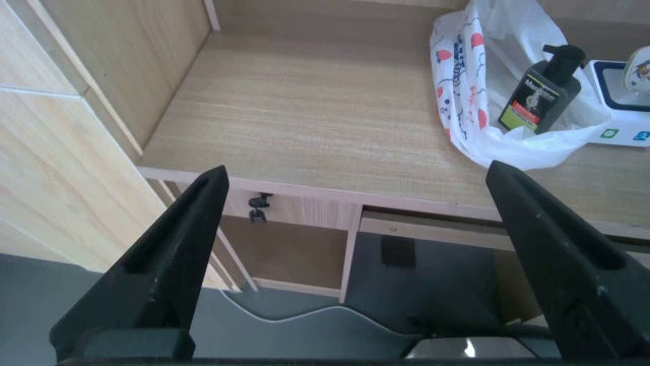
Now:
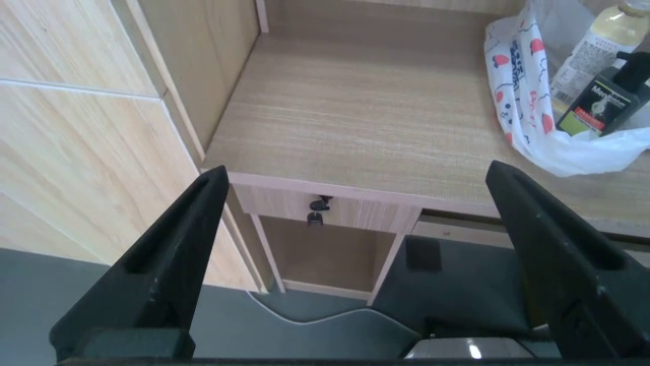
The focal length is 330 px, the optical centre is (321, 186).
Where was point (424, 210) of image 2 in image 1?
[364, 207]
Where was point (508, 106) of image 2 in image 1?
[447, 101]
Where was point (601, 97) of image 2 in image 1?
[534, 90]
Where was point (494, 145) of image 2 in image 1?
[433, 141]
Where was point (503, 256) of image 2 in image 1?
[477, 253]
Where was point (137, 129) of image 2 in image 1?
[67, 127]
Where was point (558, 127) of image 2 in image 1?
[497, 122]
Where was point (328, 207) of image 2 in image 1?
[268, 204]
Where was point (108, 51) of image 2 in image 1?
[15, 48]
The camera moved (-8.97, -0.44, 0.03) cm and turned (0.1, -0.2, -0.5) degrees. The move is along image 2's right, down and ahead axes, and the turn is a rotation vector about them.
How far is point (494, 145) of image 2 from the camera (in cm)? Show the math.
Same point in image 1: (433, 141)
Lens distortion: small
Corrected for the turn = (433, 141) rotated by (-0.1, 0.2, 0.5) degrees = (435, 143)
Shift in x = 435 - 494 = -59 px
Pixels from centre = 435 - 321 = 114 px
Depth = (focal length · move right - pixels from centre · move ahead) / shift = (330 · (-8.97) - 114 · 0.03) / (-59) = (-2960.1 - 3.42) / (-59) = -2963.52 / (-59) = 50.2 cm
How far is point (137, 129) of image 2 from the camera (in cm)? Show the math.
Same point in image 1: (67, 127)
Lens distortion: small
Corrected for the turn = (67, 127) rotated by (-0.1, 0.2, 0.5) degrees = (69, 126)
Shift in x = 69 - 137 = -68 px
Pixels from centre = 69 - 321 = -252 px
Depth = (focal length · move right - pixels from centre · move ahead) / shift = (330 · (-8.97) - (-252) · 0.03) / (-68) = (-2960.1 - (-7.56)) / (-68) = -2952.54 / (-68) = 43.4 cm
